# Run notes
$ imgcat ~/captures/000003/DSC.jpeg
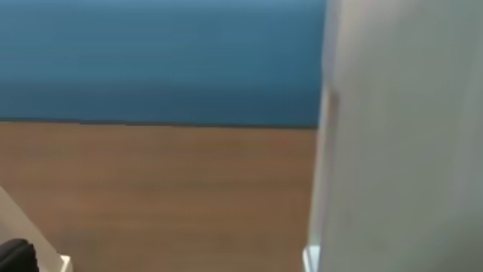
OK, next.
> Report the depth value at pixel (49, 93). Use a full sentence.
Measured from the camera, pixel (49, 93) is 7.9 centimetres away.
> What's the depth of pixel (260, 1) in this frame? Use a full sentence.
The camera is separated from pixel (260, 1) by 7.1 centimetres.
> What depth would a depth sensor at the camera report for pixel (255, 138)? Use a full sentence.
Relative to the camera, pixel (255, 138) sits at a depth of 39.2 centimetres.
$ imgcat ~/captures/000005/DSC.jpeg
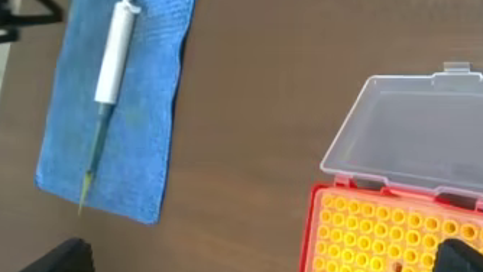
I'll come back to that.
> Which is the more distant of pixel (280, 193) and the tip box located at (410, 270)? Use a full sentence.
Of pixel (280, 193) and the tip box located at (410, 270), the one with the larger depth is pixel (280, 193).
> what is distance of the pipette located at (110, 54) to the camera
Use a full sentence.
The distance between the lens and the pipette located at (110, 54) is 56.0 centimetres.
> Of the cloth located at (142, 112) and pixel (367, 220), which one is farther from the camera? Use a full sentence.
Of pixel (367, 220) and the cloth located at (142, 112), the one farther from the camera is the cloth located at (142, 112).
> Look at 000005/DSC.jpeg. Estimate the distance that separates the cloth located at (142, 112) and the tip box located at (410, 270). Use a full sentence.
The 3D distance between the cloth located at (142, 112) and the tip box located at (410, 270) comes to 36.0 centimetres.
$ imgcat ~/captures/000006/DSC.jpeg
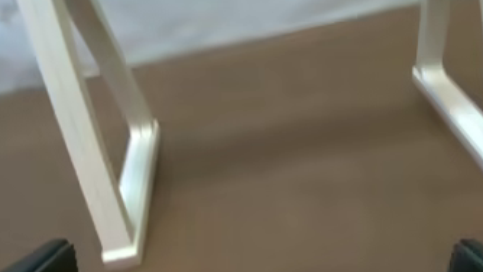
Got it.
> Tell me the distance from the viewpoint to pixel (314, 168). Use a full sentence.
In this image, the depth of pixel (314, 168) is roughly 39.0 centimetres.
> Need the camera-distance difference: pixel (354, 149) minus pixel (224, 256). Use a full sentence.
The front-to-back separation from pixel (224, 256) back to pixel (354, 149) is 6.1 centimetres.
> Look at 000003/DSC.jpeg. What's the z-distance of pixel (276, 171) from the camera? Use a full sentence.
Pixel (276, 171) lies at roughly 36.2 centimetres from the camera.
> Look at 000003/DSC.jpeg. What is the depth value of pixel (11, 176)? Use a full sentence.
The photo places pixel (11, 176) at a depth of 36.3 centimetres.
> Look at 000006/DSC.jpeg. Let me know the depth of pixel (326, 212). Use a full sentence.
Looking through the camera, pixel (326, 212) is about 34.9 centimetres away.
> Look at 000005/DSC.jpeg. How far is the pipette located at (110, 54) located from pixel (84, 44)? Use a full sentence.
The Euclidean distance from the pipette located at (110, 54) to pixel (84, 44) measures 11.7 centimetres.
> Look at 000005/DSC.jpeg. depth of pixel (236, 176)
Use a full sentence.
Along the camera's viewing axis, pixel (236, 176) is 41.9 centimetres out.
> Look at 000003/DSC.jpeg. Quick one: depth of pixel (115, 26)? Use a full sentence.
The z-distance from the camera to pixel (115, 26) is 7.4 centimetres.
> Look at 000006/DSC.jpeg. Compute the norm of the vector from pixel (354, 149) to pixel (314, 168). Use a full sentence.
The 3D distance between pixel (354, 149) and pixel (314, 168) comes to 3.9 centimetres.
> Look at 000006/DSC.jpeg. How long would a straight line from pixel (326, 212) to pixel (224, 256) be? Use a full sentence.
Going straight from pixel (326, 212) to pixel (224, 256) covers 8.0 centimetres.
